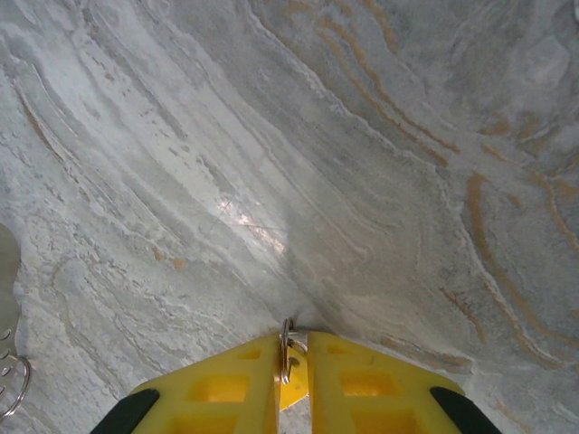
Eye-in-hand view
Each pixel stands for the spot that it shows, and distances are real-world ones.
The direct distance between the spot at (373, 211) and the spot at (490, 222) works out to 2.7cm.
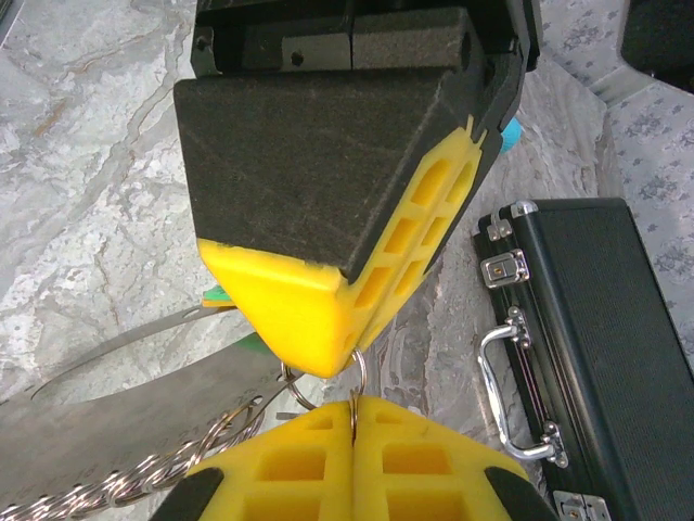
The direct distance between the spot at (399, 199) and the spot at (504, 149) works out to 39.8cm.
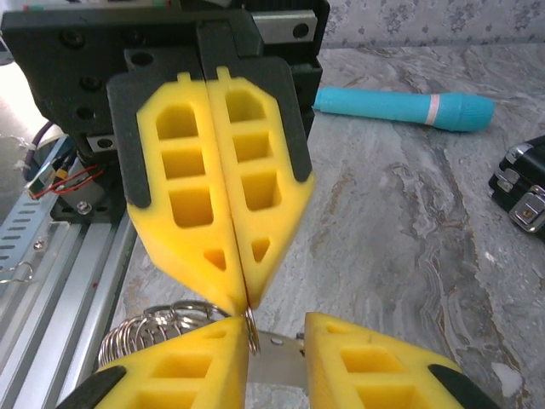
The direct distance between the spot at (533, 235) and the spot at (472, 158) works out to 11.2cm.
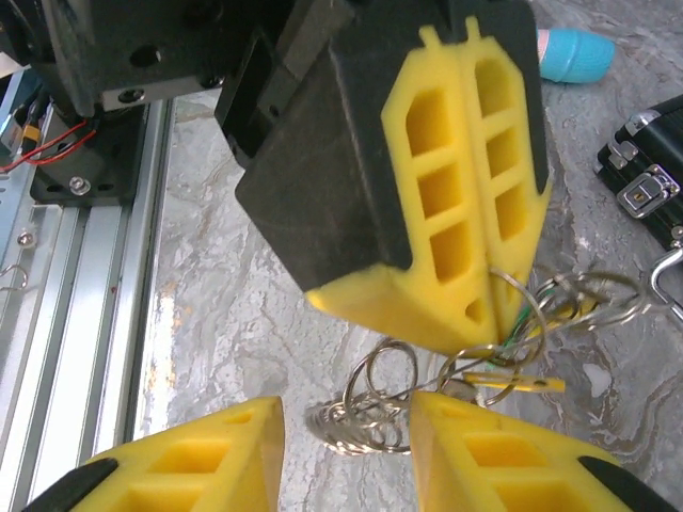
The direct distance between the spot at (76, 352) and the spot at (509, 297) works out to 26.9cm.
